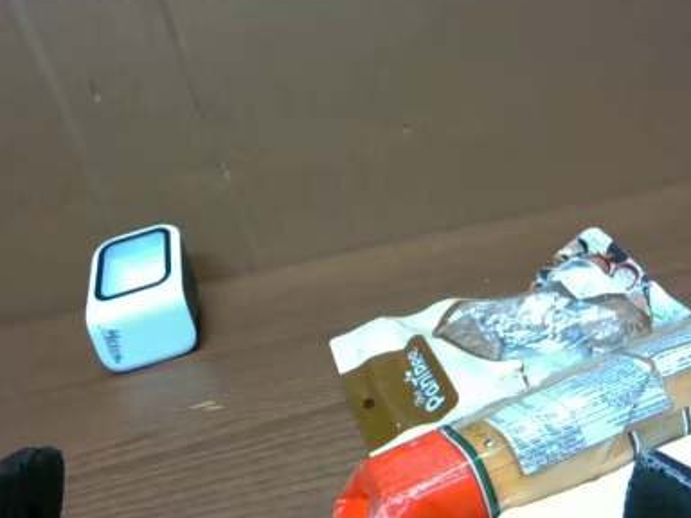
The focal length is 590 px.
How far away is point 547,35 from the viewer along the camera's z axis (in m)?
0.54

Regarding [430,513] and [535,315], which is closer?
[430,513]

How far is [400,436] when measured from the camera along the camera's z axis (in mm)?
352

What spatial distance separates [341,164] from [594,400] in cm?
38.4

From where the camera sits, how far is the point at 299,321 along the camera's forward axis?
21.01 inches

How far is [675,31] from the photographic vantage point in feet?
1.74

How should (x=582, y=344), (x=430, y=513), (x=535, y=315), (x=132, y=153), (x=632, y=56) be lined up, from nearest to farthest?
(x=430, y=513) < (x=582, y=344) < (x=535, y=315) < (x=632, y=56) < (x=132, y=153)

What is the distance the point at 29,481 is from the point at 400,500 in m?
0.20

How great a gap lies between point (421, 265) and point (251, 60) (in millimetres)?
258

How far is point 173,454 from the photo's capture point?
407 mm

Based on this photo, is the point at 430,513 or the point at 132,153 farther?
the point at 132,153

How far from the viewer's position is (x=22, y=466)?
0.277 feet

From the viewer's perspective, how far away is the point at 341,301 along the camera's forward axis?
1.791 feet

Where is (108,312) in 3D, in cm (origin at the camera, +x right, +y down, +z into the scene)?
(-20.8, 4.7, 50.9)

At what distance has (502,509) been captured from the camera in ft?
0.85

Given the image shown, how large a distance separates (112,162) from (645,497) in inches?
24.34

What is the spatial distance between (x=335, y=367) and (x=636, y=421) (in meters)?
0.23

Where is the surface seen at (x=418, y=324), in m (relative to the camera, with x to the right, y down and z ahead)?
(0.052, 0.048, 0.421)

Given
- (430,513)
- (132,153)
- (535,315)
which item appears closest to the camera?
(430,513)

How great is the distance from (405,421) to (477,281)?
0.20 metres

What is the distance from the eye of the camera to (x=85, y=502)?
1.256ft

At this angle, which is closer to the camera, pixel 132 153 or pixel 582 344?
pixel 582 344

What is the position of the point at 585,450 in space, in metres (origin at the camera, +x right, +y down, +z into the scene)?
(0.111, 0.088, 0.267)
